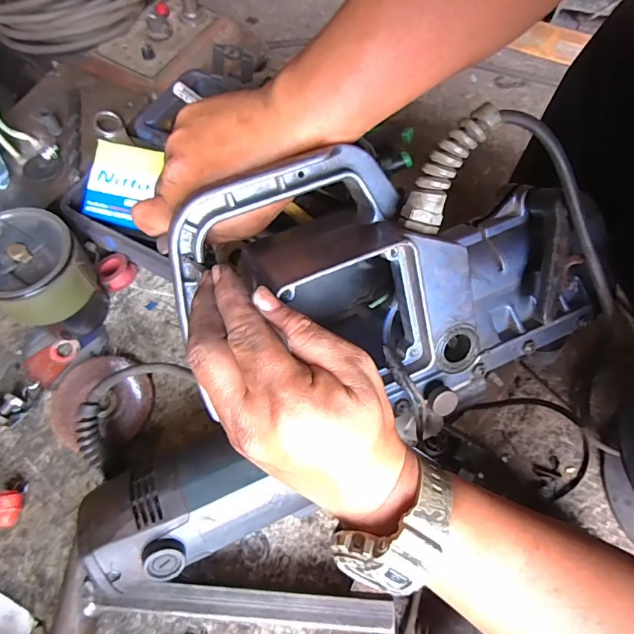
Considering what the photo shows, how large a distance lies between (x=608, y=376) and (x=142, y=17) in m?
0.902

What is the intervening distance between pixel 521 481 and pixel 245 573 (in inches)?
19.06

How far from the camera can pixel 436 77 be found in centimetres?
27.1

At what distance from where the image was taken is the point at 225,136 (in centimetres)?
28.3

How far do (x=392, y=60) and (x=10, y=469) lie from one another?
454 mm

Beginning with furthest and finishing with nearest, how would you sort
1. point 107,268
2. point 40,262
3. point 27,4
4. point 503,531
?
point 27,4, point 107,268, point 40,262, point 503,531

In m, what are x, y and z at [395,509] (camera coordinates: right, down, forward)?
(0.041, 0.102, 0.233)

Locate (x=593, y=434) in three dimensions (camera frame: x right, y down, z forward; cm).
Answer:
(43.8, 18.7, 70.0)

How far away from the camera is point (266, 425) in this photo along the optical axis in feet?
0.664

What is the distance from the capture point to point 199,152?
0.920 feet

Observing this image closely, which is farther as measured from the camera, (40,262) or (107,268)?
(107,268)

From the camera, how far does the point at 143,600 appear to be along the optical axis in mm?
331

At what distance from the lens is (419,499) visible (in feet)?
0.751

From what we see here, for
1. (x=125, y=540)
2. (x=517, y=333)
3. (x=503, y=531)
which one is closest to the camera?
(x=503, y=531)

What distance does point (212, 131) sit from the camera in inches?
11.17

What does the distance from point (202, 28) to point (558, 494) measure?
2.838 ft

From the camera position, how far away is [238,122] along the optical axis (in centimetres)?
28.3

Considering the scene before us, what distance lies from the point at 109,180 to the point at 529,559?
46.1 cm

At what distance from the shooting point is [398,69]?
260 millimetres

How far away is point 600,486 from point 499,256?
1.798 ft

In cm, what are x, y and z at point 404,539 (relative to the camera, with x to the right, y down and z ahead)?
(4.4, 11.1, 22.1)

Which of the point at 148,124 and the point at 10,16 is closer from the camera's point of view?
the point at 148,124

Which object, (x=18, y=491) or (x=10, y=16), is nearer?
(x=18, y=491)
